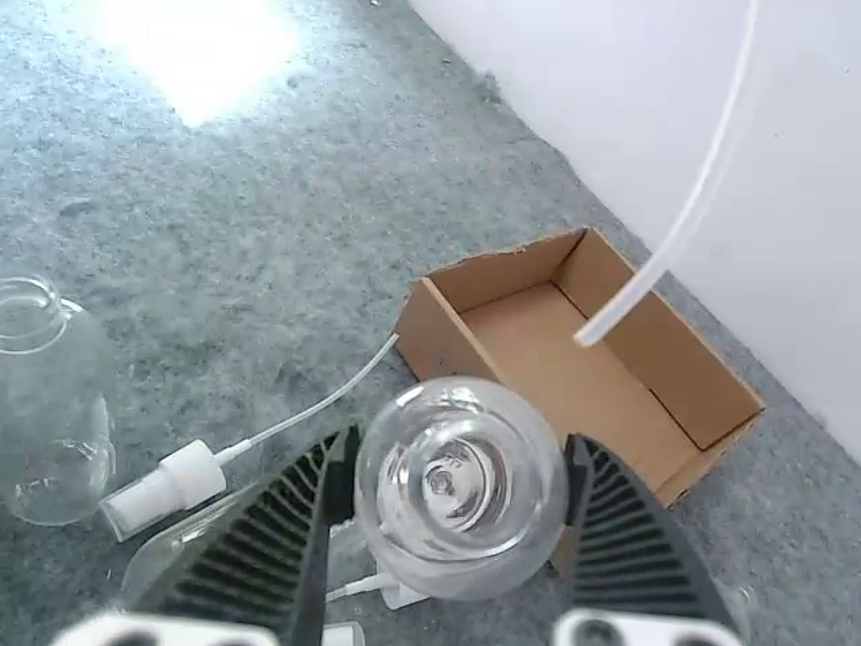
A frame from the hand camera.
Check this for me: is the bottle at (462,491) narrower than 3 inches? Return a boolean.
True
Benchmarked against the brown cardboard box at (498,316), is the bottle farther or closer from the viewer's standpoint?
closer
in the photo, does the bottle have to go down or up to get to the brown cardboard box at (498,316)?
up
